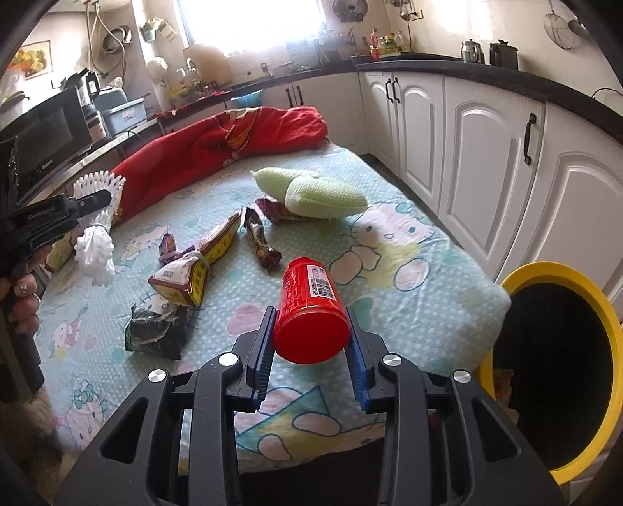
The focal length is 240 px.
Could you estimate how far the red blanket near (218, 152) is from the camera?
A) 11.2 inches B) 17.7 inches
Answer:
B
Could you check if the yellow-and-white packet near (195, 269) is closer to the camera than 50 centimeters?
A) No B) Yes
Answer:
B
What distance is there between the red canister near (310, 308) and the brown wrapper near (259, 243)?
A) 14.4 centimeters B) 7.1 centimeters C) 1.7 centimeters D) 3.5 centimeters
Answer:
A
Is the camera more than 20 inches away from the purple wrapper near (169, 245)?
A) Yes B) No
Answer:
B
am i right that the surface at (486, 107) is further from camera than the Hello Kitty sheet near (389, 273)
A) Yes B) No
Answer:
A
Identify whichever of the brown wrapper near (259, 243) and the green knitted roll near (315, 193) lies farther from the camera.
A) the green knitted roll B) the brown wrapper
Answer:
B
